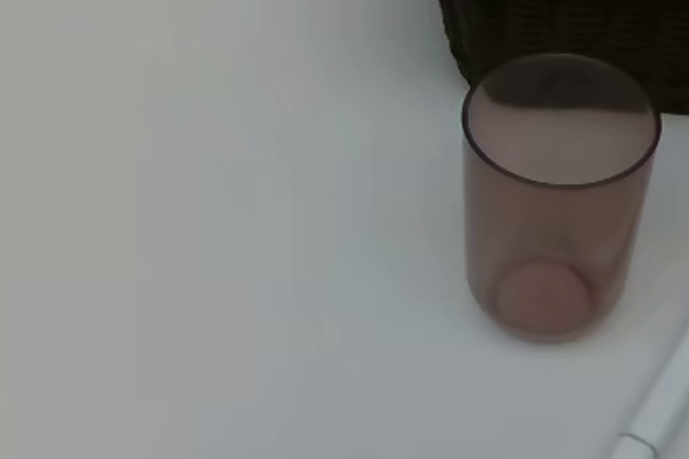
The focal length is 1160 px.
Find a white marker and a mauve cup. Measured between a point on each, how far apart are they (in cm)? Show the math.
White marker: pixel (641, 442), depth ≈ 43.7 cm
Mauve cup: pixel (561, 129), depth ≈ 43.3 cm
Difference across the image ≈ 12.1 cm
Depth difference = 43.7 - 43.3 = 0.4 cm
Total distance = √(difference across the image² + depth difference²) = √(12.1² + 0.4²) = 12.1 cm
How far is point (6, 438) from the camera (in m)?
0.440
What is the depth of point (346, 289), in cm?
49.3
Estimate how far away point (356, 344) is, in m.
0.475
